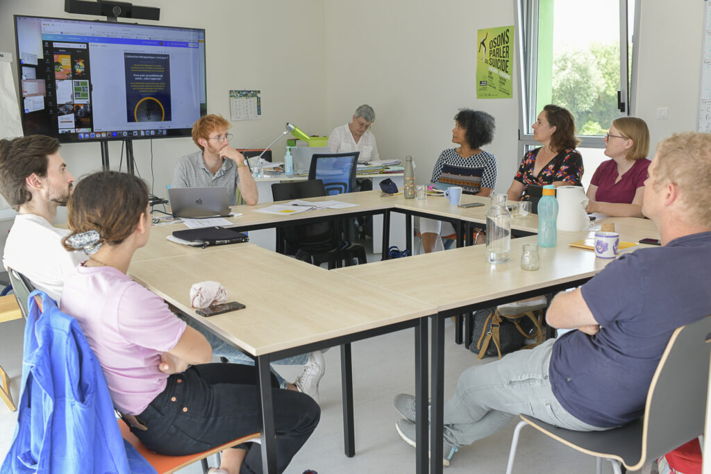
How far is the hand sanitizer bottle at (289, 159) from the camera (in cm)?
560.9
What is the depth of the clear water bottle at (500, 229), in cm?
240.8
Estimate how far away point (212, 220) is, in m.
3.227
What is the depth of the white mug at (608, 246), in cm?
236.9
